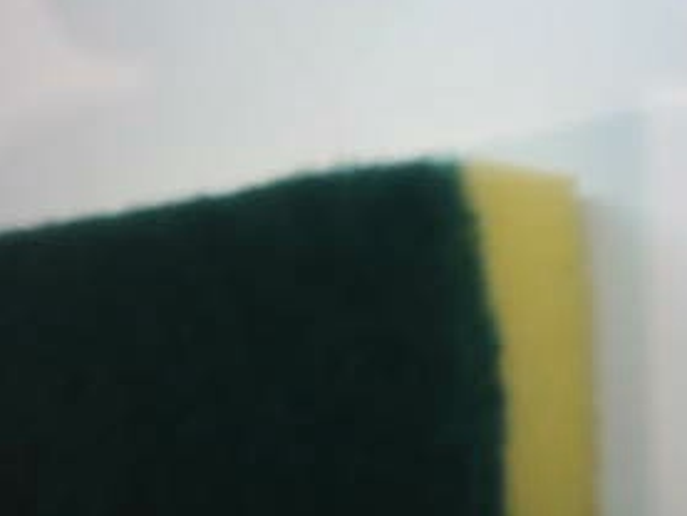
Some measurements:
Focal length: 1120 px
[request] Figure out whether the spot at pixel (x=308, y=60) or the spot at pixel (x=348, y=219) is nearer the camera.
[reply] The spot at pixel (x=348, y=219)
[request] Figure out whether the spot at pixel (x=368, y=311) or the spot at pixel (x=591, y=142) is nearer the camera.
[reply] The spot at pixel (x=368, y=311)
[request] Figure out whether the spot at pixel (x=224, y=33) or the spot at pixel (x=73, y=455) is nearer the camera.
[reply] The spot at pixel (x=73, y=455)
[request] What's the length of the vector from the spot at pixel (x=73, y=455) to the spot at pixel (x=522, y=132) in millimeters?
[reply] Approximately 50mm
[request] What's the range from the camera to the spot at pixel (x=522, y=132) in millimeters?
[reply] Approximately 110mm
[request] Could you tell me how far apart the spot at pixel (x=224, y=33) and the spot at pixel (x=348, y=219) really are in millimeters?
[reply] Approximately 51mm
